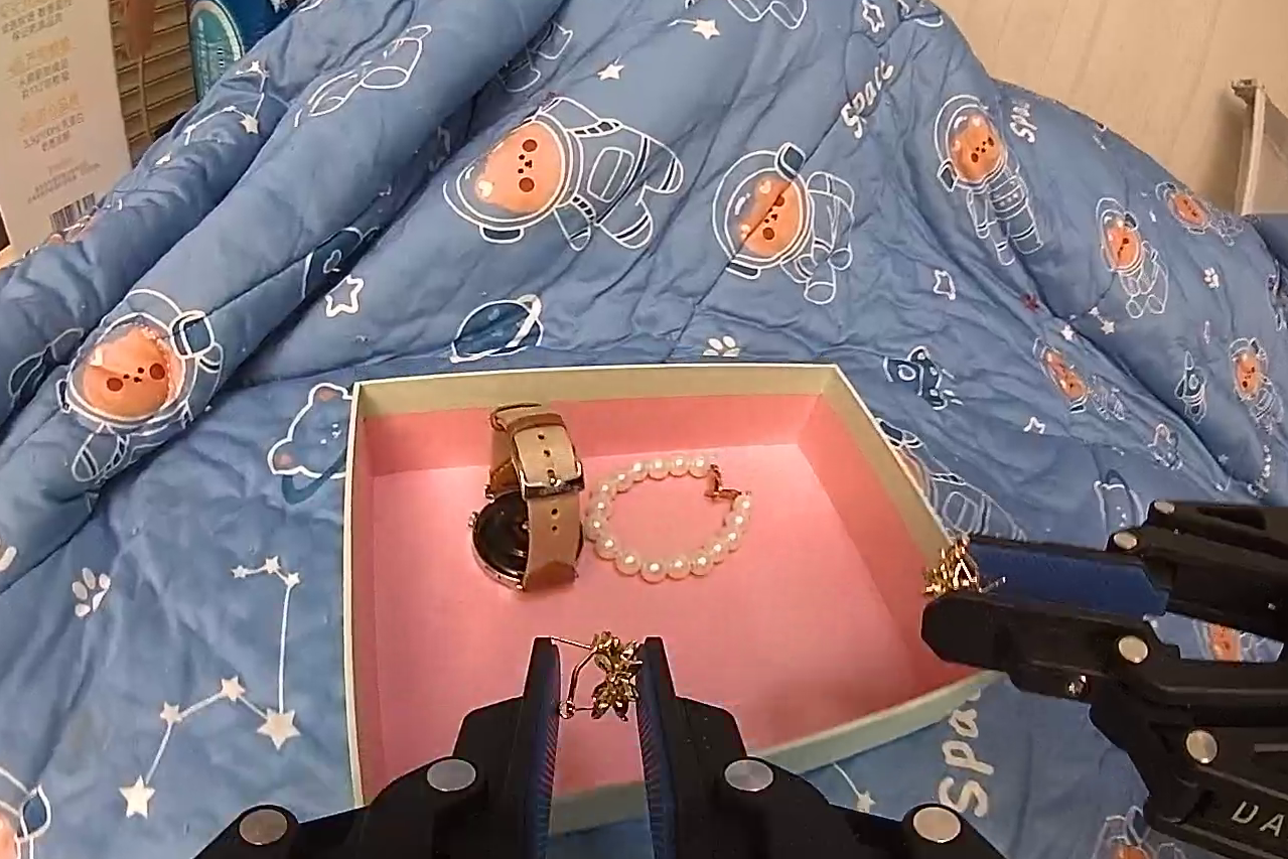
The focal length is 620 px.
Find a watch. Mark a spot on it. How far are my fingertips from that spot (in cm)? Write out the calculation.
Where the fingertips would meet: at (591, 657), depth ≈ 13.1 cm
Watch: at (535, 510), depth ≈ 18.2 cm
Ahead = object depth - fingertip depth = 18.2 - 13.1 = 5.1 cm
Right of the fingertips ≈ -1.7 cm
Down from the fingertips ≈ -3.1 cm
Straight-line distance = √(ahead² + right² + down²) = √(5.1² + (-1.7)² + (-3.1)²) = 6.2 cm
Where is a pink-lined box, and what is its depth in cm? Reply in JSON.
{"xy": [782, 747], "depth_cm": 14.0}
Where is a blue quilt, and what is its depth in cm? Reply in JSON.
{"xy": [91, 572], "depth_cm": 17.3}
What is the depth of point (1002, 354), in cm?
37.0
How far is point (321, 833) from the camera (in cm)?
7.0
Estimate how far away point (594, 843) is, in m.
0.16
